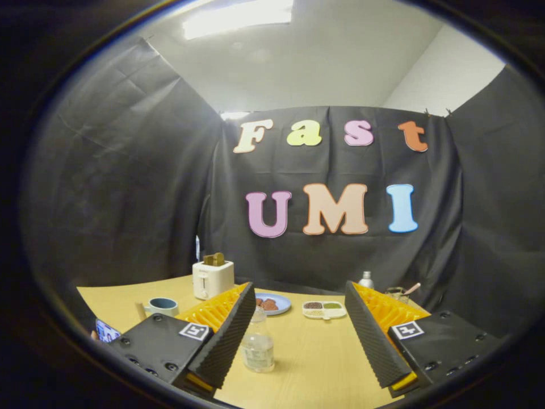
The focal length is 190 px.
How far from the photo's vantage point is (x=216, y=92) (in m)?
1.385

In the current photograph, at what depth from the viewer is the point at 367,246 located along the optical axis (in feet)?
2.754

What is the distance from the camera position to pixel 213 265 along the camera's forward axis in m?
0.729

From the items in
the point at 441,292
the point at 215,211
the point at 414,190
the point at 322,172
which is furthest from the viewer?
the point at 215,211

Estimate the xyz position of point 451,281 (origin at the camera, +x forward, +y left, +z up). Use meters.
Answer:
(0.518, -0.866, -0.446)

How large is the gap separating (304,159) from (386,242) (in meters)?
0.753

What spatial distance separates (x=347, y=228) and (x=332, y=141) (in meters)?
0.650

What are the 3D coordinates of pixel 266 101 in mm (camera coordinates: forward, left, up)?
(1528, 107, 1124)

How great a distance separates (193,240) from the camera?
1.195 meters

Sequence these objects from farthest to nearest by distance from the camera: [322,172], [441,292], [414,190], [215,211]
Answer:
[215,211] → [322,172] → [414,190] → [441,292]

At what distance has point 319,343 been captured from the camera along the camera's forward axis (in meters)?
0.350

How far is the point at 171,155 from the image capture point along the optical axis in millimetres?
1063

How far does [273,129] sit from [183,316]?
1468 millimetres

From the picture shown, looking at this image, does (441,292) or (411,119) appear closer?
(441,292)

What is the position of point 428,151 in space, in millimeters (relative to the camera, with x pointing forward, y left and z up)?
(809, -939, 404)

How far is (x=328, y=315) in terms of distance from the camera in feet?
1.666

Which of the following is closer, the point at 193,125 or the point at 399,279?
the point at 399,279

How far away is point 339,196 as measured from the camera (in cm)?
97.6

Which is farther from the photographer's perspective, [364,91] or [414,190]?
[364,91]

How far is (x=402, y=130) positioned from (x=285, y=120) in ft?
2.874

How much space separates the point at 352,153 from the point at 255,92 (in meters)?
1.128

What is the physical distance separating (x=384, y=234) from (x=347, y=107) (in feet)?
3.563

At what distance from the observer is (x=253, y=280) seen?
1.047 m
